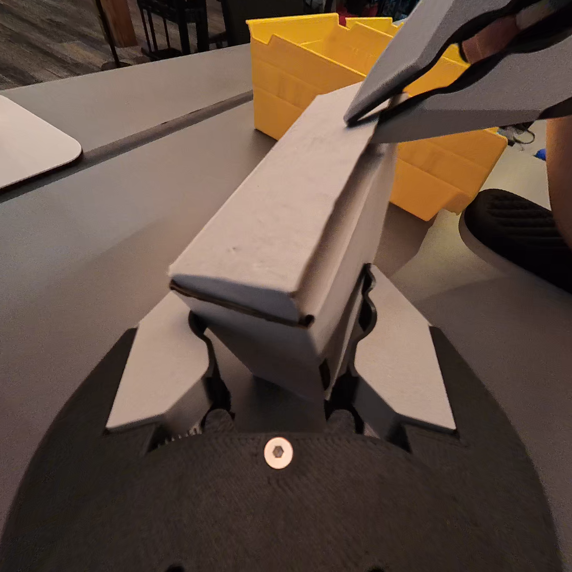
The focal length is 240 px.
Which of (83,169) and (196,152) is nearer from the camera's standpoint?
(83,169)

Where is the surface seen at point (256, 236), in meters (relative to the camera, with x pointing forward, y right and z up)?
(0.081, -0.010, 0.017)

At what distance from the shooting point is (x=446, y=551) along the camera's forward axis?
38mm

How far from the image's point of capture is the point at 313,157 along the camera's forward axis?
0.310 ft

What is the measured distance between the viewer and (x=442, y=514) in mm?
42

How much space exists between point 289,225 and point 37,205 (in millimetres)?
250

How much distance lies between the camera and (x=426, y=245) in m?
0.27

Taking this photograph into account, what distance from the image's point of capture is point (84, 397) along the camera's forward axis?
65 millimetres

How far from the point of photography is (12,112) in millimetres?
257

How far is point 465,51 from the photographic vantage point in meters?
0.14

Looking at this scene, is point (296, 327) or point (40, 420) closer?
point (296, 327)

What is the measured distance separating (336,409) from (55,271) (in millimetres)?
222

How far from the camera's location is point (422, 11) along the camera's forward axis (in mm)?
76

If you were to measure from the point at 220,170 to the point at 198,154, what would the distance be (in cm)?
3.7

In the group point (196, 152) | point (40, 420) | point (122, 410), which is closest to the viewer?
point (122, 410)

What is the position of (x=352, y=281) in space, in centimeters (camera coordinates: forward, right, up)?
(10.6, 2.9, 0.2)

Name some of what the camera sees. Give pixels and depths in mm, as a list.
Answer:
- yellow bin (309, 62): 240 mm
- white cardboard mailer box (278, 201): 87 mm
- grey table (108, 232): 202 mm

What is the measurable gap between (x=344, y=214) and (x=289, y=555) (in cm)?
8.8
